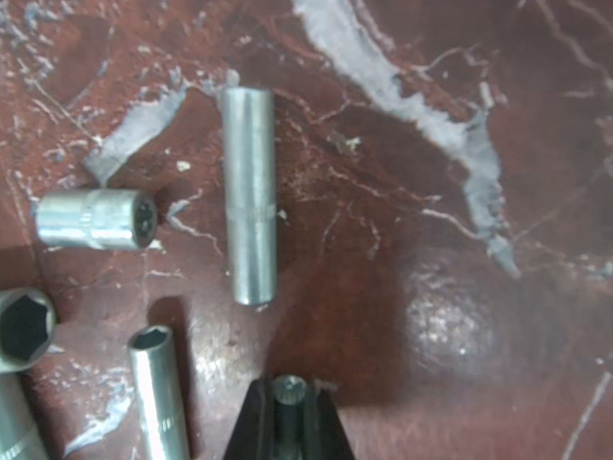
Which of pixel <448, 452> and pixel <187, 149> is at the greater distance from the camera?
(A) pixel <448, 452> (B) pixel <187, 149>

A

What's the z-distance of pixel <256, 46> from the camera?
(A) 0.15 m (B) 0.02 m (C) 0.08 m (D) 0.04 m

C

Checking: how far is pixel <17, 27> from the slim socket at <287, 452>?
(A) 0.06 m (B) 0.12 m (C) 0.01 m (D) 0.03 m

B

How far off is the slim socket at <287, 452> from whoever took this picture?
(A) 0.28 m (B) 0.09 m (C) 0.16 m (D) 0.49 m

B

